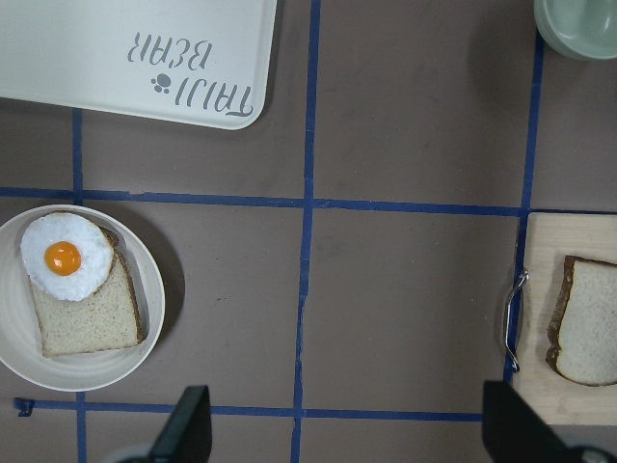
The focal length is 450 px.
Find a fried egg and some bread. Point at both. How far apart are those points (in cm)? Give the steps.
Fried egg: pixel (67, 253), depth ≈ 45.3 cm
Bread: pixel (581, 354), depth ≈ 48.4 cm
Difference in the image plane ≈ 55.1 cm
Depth difference = 48.4 − 45.3 = 3.1 cm
Distance = √(difference in the image plane² + depth difference²) = √(55.1² + 3.1²) = 55.2 cm
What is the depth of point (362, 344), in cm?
50.4
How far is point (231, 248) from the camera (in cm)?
48.8
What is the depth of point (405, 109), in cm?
47.3
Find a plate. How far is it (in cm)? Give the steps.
Pixel: (80, 371)
Opposite edges: (82, 206), (82, 390)
Apparent size = 390 − 206 = 184 px
Actual size ≈ 19.8 cm
Distance = focal length × actual size ÷ apparent size = 450 × 19.8 ÷ 184 = 48.4 cm
